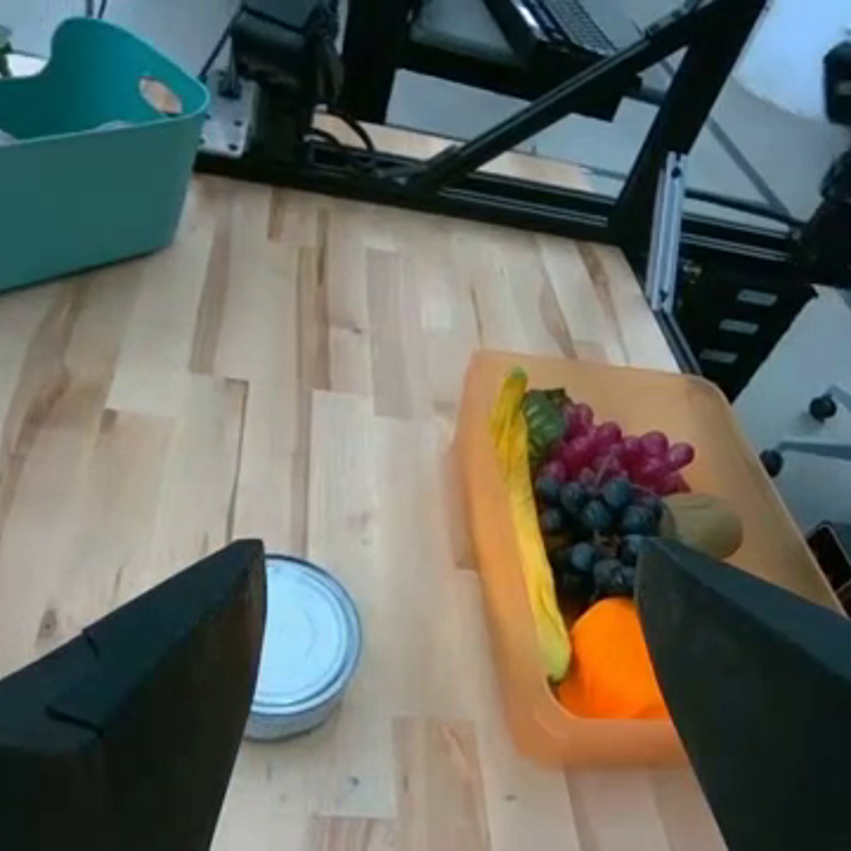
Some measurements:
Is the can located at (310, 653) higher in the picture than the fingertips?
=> no
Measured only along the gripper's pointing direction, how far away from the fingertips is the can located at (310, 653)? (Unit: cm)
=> 20.6
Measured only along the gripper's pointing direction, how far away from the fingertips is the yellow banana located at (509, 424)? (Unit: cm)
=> 33.4
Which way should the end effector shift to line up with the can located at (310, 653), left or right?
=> left
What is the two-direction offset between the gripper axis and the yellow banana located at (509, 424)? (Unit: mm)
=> right 61, down 95
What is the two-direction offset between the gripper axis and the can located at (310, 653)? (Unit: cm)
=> left 4.7, down 16.5
